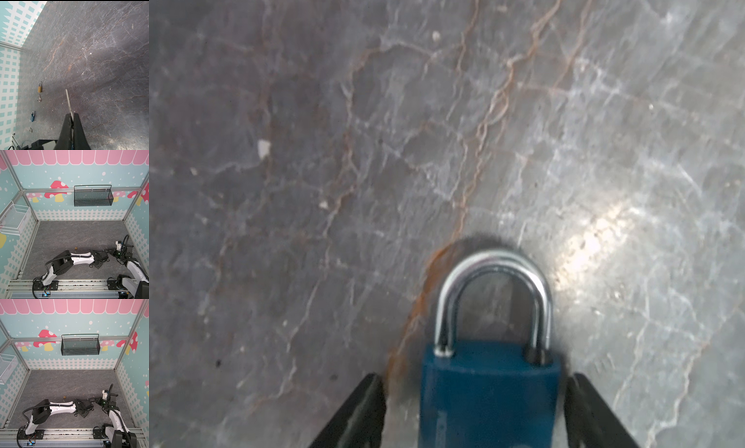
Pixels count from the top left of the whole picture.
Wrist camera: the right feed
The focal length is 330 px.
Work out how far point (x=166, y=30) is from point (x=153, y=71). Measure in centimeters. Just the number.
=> 1.1
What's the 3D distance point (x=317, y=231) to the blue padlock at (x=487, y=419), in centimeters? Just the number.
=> 6.6
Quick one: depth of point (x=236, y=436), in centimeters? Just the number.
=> 10.8
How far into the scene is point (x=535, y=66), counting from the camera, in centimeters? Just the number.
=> 8.4
